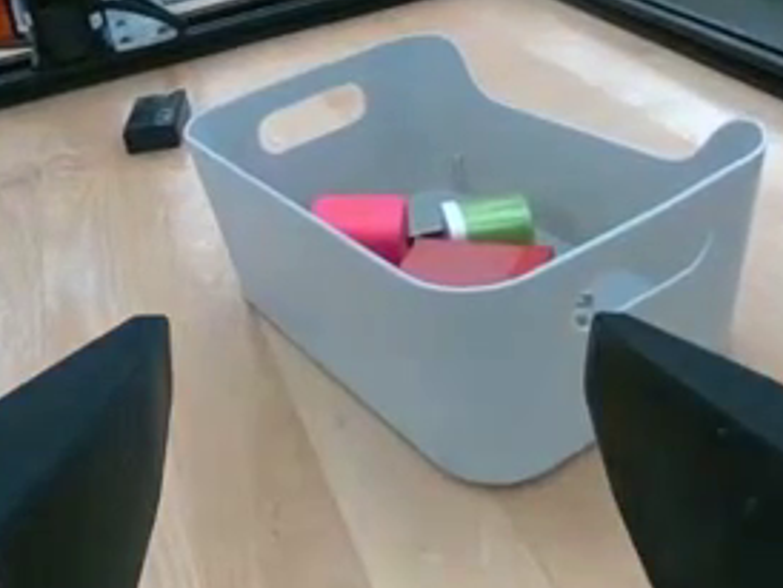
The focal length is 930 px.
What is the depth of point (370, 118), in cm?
44.0
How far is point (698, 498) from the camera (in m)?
0.08
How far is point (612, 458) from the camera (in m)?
0.10
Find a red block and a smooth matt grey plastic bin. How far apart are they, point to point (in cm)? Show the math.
Red block: at (370, 218), depth ≈ 38.8 cm
Smooth matt grey plastic bin: at (458, 358), depth ≈ 25.9 cm
Offset across the image ≈ 3.8 cm
Depth offset = 38.8 - 25.9 = 12.9 cm
Distance = √(offset across the image² + depth offset²) = √(3.8² + 12.9²) = 13.4 cm
